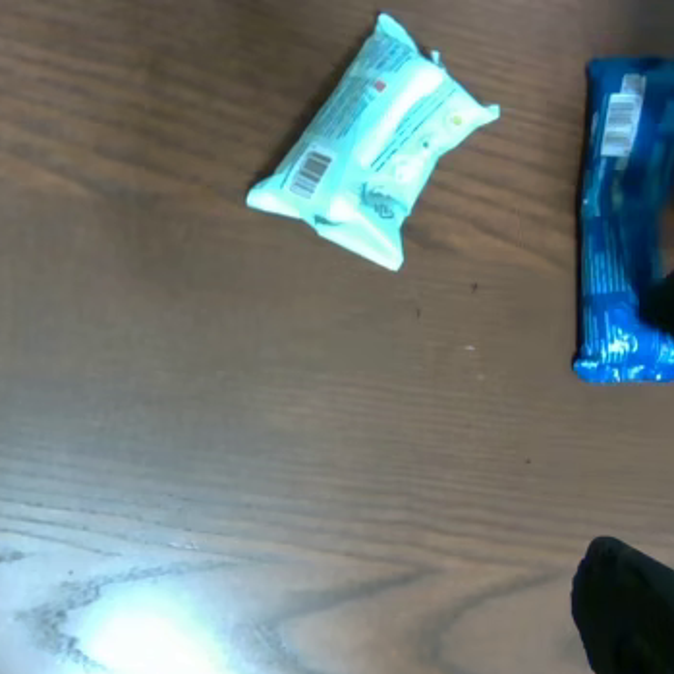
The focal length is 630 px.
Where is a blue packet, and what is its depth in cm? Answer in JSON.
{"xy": [644, 87], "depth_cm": 35.6}
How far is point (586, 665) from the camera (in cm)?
37.5
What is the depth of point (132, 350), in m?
0.32
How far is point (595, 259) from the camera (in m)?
0.36
